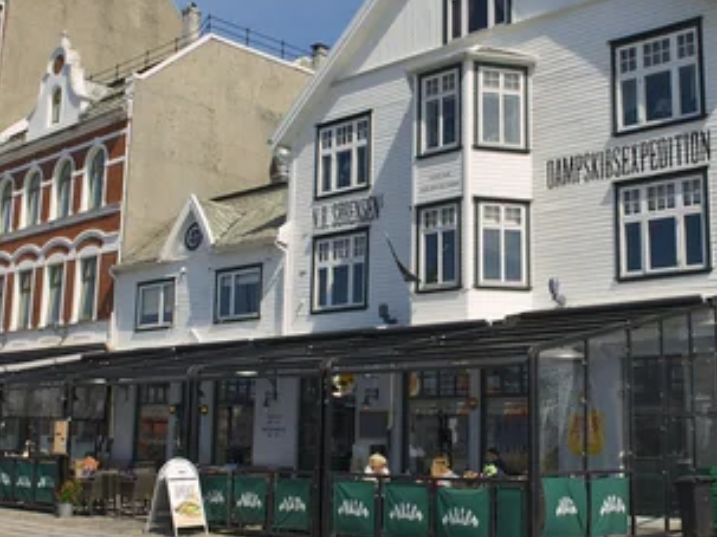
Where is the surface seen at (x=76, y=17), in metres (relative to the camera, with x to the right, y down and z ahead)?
(-10.50, -9.40, 39.24)

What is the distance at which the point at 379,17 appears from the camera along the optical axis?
26.0m

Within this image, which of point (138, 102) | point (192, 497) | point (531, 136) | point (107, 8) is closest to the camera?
point (192, 497)

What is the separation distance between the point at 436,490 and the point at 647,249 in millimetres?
7626

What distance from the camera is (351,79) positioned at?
2636cm

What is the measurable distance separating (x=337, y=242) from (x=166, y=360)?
201 inches

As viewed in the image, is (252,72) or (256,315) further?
(252,72)

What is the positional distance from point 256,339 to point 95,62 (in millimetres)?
17129

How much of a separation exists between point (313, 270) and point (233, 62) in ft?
37.6

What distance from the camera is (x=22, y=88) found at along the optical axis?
38.7m

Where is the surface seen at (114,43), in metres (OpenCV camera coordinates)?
(-9.21, -8.54, 39.70)

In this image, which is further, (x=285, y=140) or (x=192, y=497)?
(x=285, y=140)

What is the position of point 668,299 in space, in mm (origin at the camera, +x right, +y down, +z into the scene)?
(5783, 575, 18921)

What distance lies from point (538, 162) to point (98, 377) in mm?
10533

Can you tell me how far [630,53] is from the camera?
21.1m

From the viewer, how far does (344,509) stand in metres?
16.3

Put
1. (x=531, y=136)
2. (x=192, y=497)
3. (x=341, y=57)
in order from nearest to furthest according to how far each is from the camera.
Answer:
(x=192, y=497)
(x=531, y=136)
(x=341, y=57)

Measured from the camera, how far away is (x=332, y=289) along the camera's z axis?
25.6 m

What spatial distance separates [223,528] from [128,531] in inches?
71.2

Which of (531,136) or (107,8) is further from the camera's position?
(107,8)

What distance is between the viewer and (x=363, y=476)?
16107mm

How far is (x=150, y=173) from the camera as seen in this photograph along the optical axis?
1254 inches

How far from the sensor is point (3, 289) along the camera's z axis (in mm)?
35847
